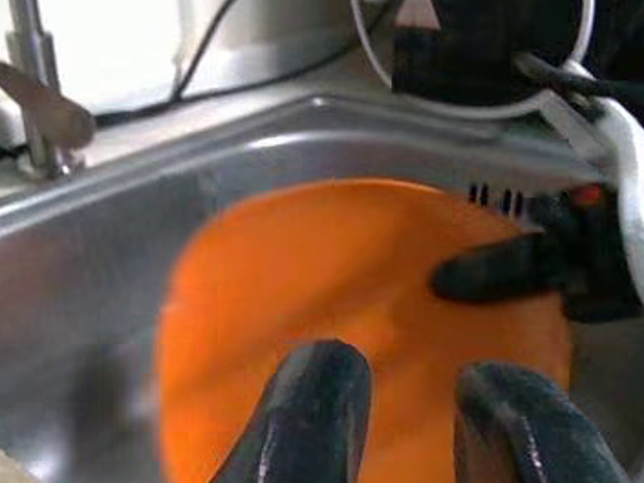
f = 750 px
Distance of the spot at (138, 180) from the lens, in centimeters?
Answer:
50.2 centimeters.
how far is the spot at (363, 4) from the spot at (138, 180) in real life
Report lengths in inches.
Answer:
11.8 inches.
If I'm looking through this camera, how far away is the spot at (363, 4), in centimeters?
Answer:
69.0 centimeters.
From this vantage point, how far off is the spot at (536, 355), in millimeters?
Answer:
327 millimeters.
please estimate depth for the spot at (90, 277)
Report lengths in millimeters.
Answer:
481 millimeters.
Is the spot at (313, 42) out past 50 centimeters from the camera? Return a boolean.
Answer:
True
